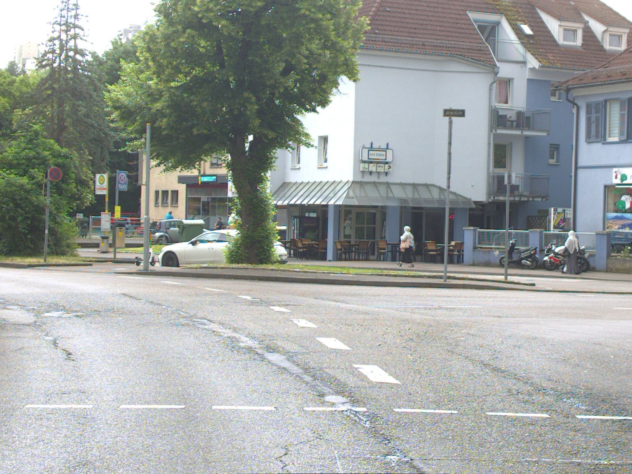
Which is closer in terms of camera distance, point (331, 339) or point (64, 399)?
point (64, 399)

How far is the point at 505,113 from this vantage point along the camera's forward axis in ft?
191

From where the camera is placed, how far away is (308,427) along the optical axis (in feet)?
31.7

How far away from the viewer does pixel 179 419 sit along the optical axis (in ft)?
33.0

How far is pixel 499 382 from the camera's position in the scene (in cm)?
1277

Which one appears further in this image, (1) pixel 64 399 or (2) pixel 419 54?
(2) pixel 419 54

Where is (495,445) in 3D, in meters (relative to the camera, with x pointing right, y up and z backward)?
(1.21, -1.39, -9.09)

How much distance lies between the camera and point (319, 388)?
11856 mm

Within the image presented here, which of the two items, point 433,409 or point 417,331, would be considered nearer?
point 433,409

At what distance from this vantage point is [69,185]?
147ft

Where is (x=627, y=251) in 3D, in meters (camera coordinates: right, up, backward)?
(11.98, -0.53, -51.88)

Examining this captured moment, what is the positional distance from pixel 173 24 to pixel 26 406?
2584cm

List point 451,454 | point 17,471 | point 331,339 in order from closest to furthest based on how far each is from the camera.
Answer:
point 17,471, point 451,454, point 331,339

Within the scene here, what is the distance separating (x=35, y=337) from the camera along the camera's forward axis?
16354mm

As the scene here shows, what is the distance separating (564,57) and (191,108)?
2730cm

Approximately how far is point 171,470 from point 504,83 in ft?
169

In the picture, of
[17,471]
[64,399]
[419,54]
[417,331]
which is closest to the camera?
[17,471]

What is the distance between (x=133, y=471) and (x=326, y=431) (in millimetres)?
1948

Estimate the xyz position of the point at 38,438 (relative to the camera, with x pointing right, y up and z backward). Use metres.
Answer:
(-1.84, -1.33, -9.00)

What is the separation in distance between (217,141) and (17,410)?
93.0 ft

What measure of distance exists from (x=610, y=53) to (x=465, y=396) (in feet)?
174

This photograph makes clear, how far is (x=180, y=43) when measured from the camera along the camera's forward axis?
116ft

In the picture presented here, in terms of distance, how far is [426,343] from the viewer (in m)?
16.7
